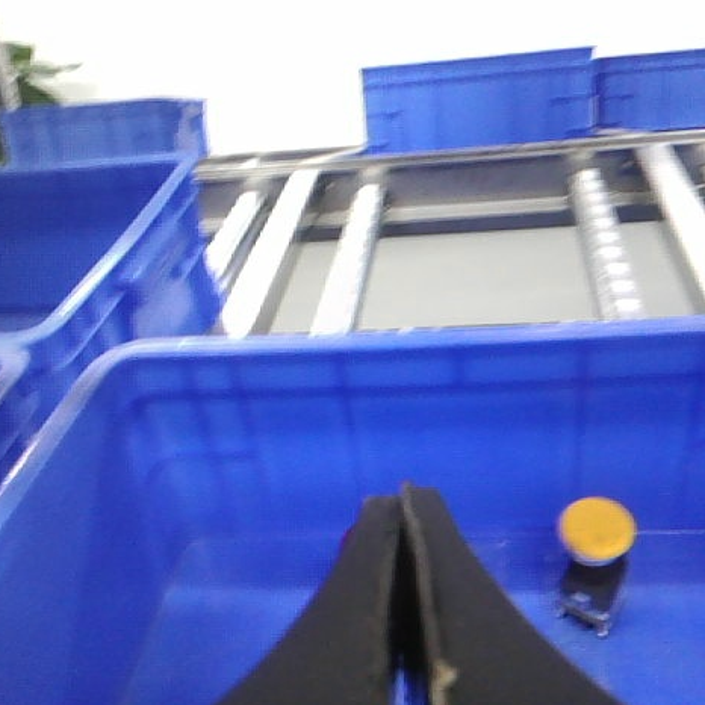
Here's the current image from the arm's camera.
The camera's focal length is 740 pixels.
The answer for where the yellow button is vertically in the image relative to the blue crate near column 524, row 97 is down.
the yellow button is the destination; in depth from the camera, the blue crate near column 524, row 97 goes closer
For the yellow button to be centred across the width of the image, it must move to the left.
